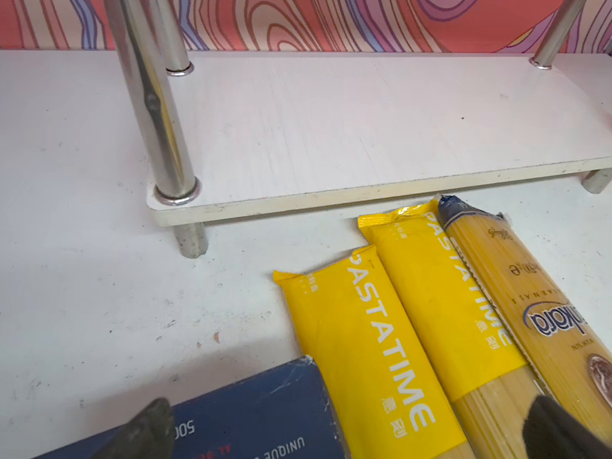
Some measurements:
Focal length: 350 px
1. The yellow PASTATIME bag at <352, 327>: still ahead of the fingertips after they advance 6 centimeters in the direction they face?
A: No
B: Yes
B: Yes
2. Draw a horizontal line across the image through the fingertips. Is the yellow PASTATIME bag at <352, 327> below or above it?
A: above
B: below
A: above
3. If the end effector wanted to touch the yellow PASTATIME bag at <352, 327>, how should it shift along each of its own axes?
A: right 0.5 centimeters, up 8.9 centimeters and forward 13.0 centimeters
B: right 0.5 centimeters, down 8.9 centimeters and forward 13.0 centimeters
B: right 0.5 centimeters, down 8.9 centimeters and forward 13.0 centimeters
